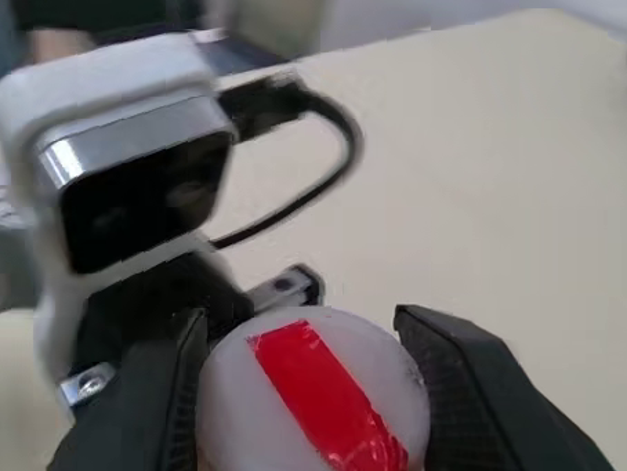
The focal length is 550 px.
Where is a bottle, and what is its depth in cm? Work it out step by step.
Pixel: (314, 419)
Edges: (199, 455), (423, 455)
Span in the image = 423 - 199 = 224 px
Physical span ~ 3.2 cm
Distance from the camera = focal length * physical span / span in the image = 550 * 3.2 / 224 = 7.9 cm
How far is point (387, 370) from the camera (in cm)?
8.4
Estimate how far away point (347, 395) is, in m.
0.080
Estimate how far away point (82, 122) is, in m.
0.109
